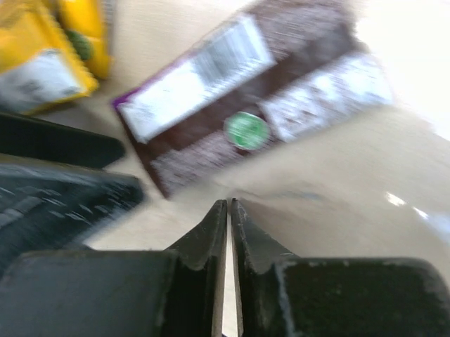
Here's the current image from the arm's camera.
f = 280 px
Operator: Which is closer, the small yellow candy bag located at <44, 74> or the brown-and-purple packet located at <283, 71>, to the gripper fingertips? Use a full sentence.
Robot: Checking the small yellow candy bag located at <44, 74> against the brown-and-purple packet located at <283, 71>, the one nearer my gripper is the brown-and-purple packet.
